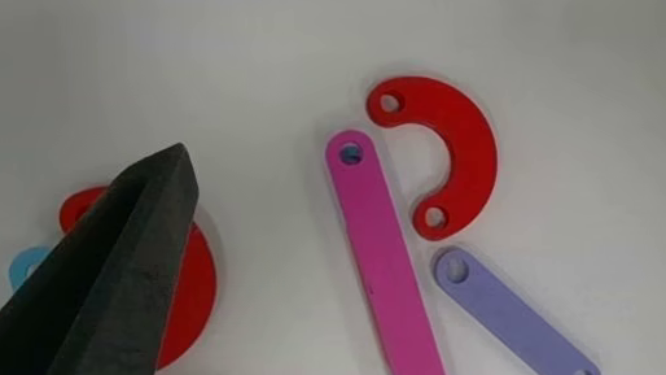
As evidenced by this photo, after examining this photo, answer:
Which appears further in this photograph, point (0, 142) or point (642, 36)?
point (642, 36)

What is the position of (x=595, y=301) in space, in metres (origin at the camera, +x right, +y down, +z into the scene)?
(0.113, 0.049, 0.347)

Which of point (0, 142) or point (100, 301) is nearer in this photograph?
point (100, 301)

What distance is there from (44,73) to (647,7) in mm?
256

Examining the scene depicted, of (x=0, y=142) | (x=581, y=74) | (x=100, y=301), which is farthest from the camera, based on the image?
(x=581, y=74)

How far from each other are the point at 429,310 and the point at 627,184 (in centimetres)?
10.5

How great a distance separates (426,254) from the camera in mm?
343

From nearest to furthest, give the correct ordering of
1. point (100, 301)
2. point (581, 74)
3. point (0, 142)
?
point (100, 301) < point (0, 142) < point (581, 74)

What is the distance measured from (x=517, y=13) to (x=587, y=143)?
0.212ft

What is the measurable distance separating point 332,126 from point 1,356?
26.3 centimetres

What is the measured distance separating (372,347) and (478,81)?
12.1 cm

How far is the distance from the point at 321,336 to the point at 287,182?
0.207ft

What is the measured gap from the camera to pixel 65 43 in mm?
342

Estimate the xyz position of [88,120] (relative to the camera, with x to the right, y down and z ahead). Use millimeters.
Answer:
(-91, -26, 338)

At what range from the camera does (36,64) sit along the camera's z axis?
1.115ft

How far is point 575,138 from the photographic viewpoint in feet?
1.168

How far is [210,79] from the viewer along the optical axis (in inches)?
13.56

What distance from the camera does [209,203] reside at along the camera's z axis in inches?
13.31

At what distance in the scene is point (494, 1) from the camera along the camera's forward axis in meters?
0.361

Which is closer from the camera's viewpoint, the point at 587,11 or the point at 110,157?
the point at 110,157

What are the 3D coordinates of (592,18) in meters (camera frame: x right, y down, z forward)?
(0.117, -0.076, 0.364)

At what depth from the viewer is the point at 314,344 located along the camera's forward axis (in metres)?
0.334

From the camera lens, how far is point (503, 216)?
1.143 ft
